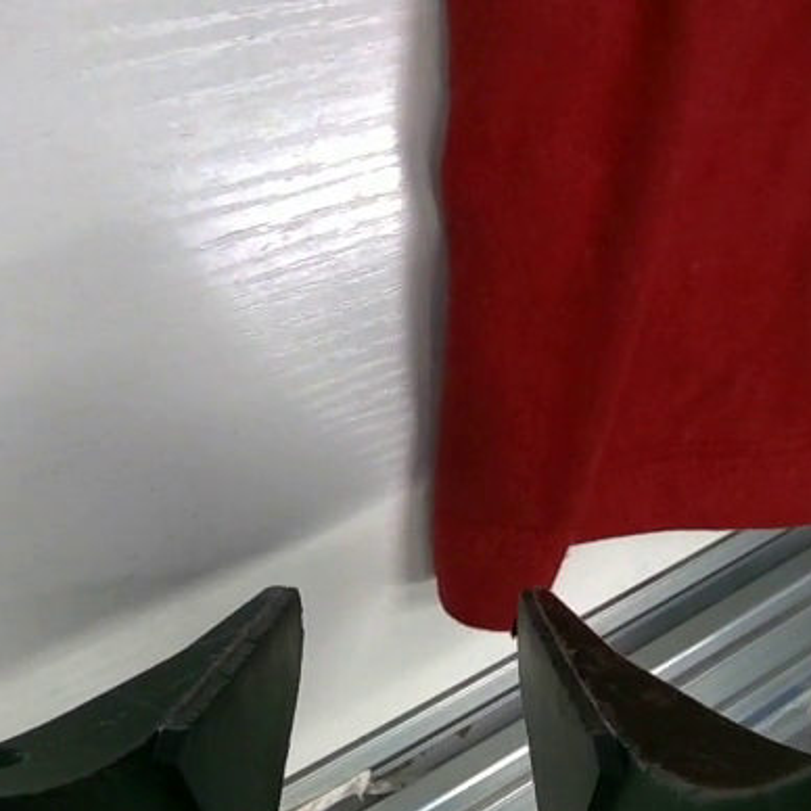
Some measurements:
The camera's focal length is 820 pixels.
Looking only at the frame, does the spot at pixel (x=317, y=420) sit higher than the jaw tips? yes
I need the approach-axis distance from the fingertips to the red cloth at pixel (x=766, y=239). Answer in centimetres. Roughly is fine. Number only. 8
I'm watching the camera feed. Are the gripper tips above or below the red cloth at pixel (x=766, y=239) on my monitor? below
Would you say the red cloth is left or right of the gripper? right
